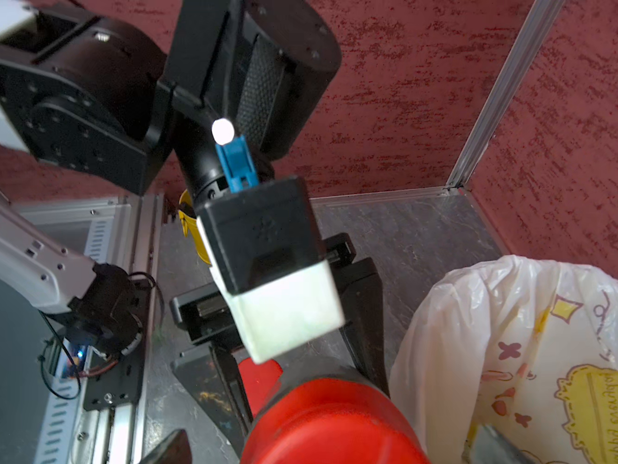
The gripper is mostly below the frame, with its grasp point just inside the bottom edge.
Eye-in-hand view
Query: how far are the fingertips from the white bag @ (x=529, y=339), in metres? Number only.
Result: 0.266
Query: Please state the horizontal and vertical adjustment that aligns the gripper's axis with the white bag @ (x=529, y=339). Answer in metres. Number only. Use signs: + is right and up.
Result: 0.183, -0.091
